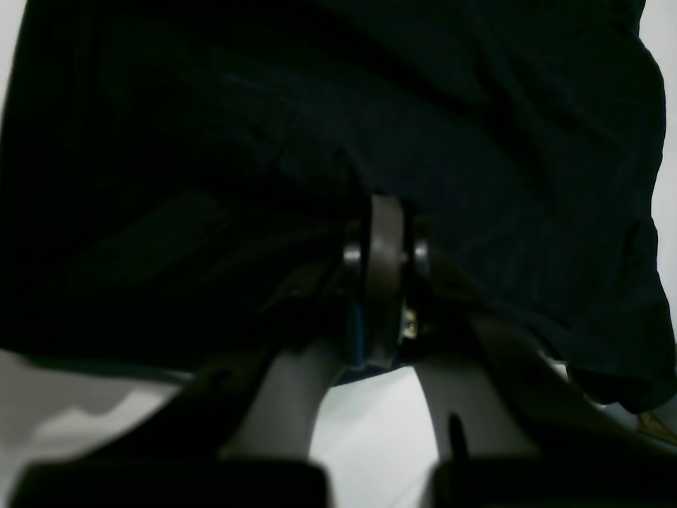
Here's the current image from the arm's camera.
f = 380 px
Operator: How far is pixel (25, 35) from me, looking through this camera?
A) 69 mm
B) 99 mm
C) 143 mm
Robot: C)
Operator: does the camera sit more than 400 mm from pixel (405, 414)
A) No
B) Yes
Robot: A)
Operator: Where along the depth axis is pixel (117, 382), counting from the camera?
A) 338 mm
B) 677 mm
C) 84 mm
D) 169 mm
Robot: D)
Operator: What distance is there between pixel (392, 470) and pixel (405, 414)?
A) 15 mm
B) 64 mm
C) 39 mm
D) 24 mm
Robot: C)
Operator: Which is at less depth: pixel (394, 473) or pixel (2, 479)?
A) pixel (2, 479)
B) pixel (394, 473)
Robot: A)
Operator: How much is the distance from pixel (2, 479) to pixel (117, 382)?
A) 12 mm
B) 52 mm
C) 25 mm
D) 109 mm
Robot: B)
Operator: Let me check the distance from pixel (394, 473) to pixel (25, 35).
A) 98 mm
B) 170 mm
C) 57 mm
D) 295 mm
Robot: D)
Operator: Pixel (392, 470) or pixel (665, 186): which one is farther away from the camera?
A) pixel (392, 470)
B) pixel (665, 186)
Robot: B)
